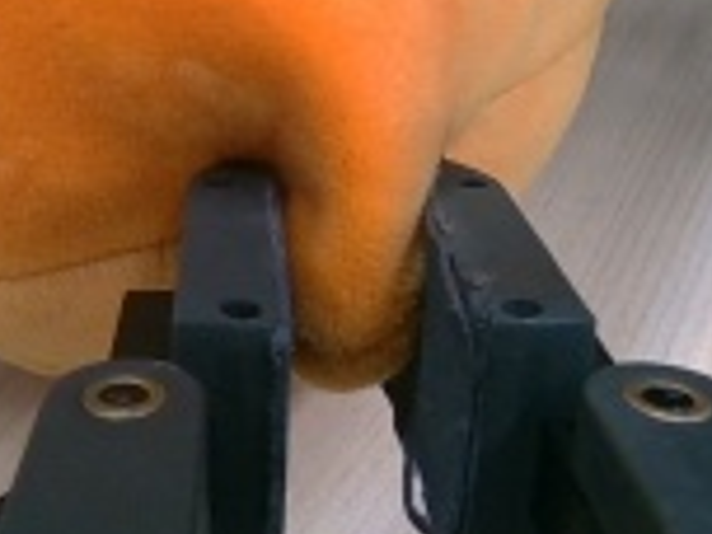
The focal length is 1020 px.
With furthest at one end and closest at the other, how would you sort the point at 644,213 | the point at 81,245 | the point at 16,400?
the point at 644,213, the point at 16,400, the point at 81,245

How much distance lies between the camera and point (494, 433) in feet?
0.261

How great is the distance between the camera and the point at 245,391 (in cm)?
7.5

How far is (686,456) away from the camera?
0.069 meters

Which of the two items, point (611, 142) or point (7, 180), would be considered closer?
point (7, 180)

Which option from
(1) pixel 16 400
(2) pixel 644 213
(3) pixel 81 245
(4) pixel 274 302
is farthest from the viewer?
(2) pixel 644 213

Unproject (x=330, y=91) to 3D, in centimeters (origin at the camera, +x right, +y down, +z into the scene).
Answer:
(-0.2, -1.5, 8.8)

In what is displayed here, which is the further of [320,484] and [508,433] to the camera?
[320,484]

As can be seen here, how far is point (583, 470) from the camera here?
74mm

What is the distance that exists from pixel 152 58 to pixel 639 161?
13.8 centimetres

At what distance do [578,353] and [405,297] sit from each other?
0.022 meters

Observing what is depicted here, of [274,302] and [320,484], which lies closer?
[274,302]

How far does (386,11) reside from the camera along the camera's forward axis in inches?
3.44

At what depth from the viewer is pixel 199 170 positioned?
0.321 feet

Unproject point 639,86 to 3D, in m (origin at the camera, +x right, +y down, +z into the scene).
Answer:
(0.059, -0.038, 0.220)

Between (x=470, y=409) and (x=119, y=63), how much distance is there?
0.144ft

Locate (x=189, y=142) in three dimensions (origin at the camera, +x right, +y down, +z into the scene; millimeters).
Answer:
(-16, -12, 96)

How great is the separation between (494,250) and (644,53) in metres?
0.154

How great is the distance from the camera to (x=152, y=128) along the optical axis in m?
0.095

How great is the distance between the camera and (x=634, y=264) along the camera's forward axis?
19.1 centimetres

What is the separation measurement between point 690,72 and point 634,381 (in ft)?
0.544

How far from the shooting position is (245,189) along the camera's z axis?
0.094 m
